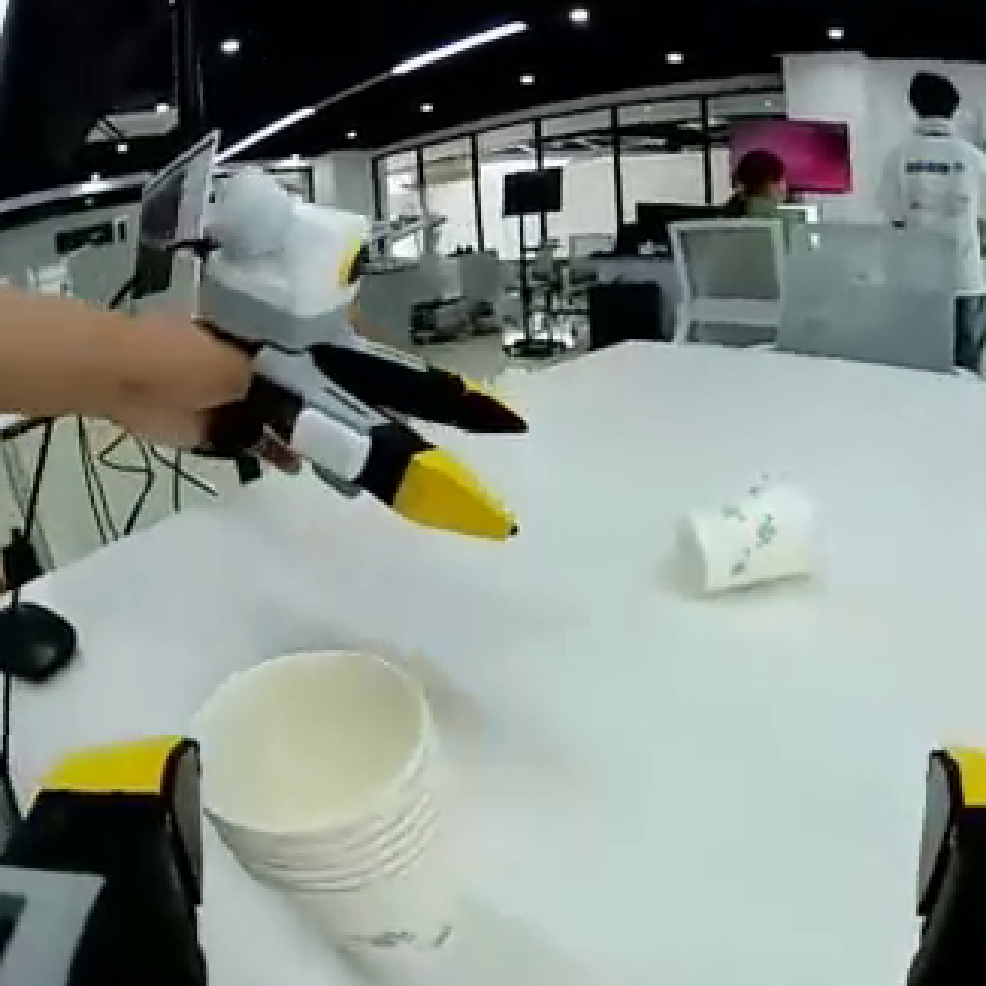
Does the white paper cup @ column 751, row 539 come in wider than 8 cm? No.
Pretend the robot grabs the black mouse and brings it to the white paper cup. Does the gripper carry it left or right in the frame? Right.
